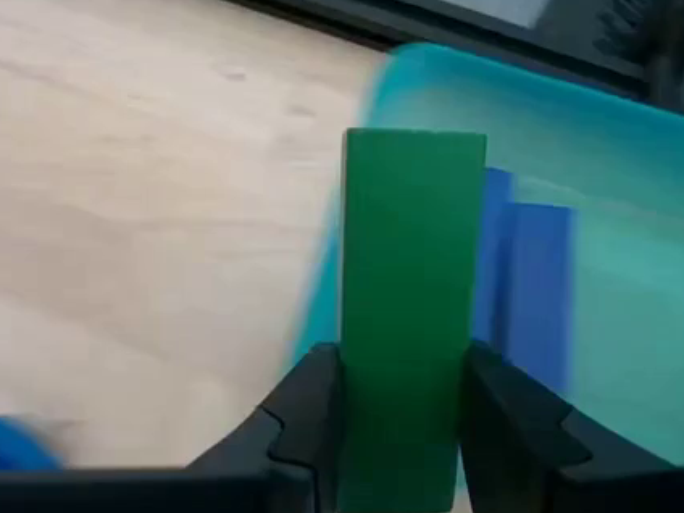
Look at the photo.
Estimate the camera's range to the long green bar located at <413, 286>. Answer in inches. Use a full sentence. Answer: In camera coordinates, the long green bar located at <413, 286> has a depth of 3.7 in.
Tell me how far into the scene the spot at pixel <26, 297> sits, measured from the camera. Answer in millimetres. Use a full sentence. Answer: The spot at pixel <26, 297> has a depth from the camera of 217 mm.
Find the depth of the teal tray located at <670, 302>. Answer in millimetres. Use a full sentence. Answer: Looking through the camera, the teal tray located at <670, 302> is about 215 mm away.
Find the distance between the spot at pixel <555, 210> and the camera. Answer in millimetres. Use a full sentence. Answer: From the lens, the spot at pixel <555, 210> is about 207 mm away.
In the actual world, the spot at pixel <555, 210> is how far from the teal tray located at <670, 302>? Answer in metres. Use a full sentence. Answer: As the crow flies, the spot at pixel <555, 210> to the teal tray located at <670, 302> is 0.065 m.
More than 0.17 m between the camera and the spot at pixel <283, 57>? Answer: Yes
